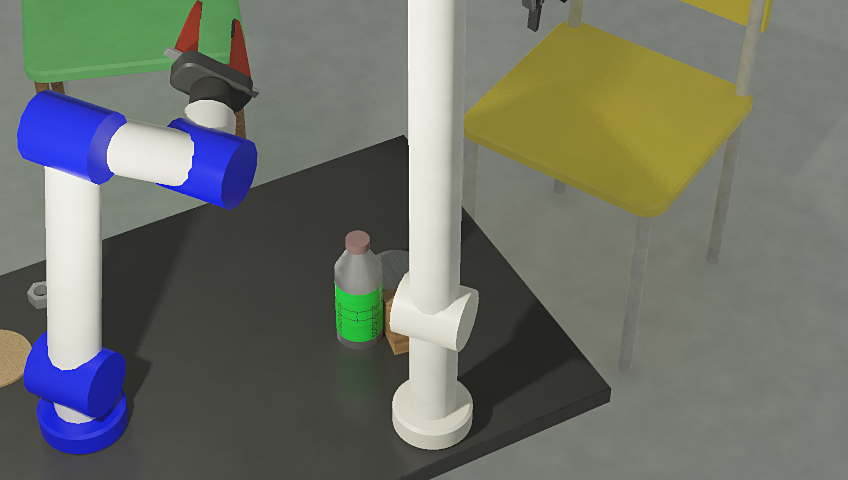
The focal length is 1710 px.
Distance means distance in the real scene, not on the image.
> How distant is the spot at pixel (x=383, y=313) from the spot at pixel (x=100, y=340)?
0.38 m
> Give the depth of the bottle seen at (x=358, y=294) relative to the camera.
2.14 m
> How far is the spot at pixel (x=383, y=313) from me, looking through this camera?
2.21 m
